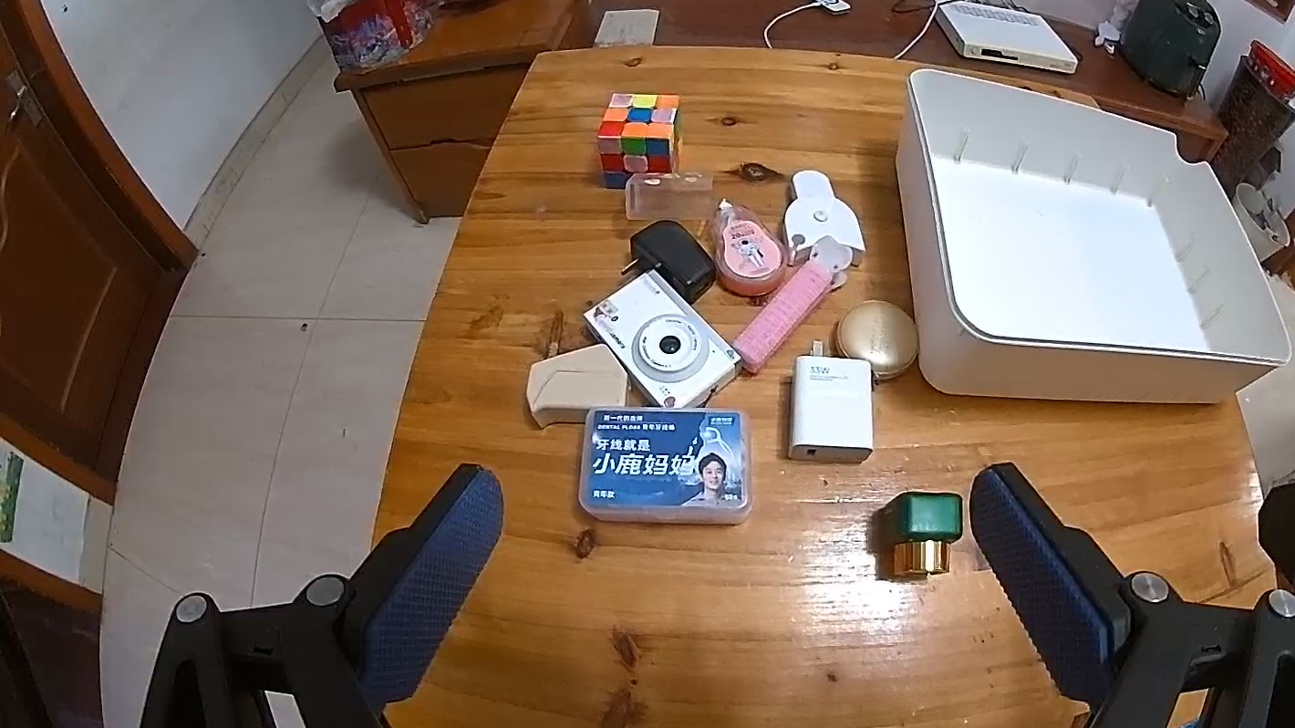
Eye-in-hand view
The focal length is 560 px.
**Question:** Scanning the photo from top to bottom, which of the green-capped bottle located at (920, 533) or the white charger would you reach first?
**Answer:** the white charger

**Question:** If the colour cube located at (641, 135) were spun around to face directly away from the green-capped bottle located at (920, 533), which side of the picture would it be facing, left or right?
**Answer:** left

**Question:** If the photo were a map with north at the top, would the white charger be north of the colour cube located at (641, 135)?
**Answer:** no

